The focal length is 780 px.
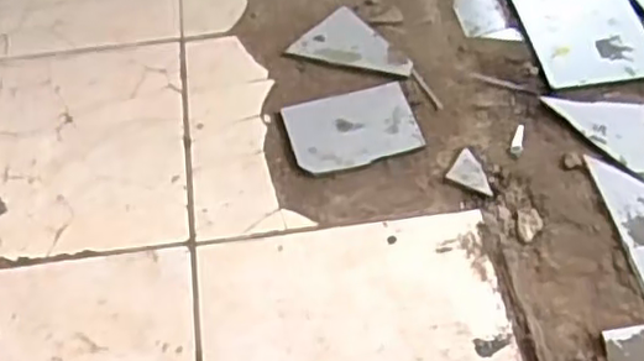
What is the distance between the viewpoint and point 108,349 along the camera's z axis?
0.95 meters

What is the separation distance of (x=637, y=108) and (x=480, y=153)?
0.786 feet

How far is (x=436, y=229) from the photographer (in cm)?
102.9

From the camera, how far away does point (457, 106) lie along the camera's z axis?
113.2 cm

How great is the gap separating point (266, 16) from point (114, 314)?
527 mm

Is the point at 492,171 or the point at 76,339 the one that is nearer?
the point at 76,339

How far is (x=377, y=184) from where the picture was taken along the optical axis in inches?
42.25

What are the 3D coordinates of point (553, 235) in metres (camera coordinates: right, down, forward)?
(0.307, 0.074, 1.029)

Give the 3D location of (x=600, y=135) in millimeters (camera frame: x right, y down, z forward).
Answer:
(386, -62, 1085)

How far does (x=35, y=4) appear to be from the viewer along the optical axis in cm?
125.5

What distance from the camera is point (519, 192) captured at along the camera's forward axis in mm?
1065

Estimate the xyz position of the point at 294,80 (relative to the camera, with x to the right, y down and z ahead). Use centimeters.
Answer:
(-4.1, -14.7, 116.6)

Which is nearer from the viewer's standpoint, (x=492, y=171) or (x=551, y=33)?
(x=492, y=171)

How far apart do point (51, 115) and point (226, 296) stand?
0.40m

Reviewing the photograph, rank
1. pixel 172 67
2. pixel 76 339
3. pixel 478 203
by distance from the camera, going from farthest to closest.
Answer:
pixel 172 67 → pixel 478 203 → pixel 76 339

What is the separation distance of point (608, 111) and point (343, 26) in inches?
16.21

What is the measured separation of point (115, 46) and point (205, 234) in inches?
14.44

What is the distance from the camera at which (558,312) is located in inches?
38.28

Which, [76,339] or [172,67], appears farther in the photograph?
[172,67]

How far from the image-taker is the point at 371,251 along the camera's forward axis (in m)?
1.01

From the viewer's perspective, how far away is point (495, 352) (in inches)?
36.81

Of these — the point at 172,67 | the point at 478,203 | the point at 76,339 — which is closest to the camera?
the point at 76,339

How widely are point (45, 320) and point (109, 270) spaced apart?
10.1 cm
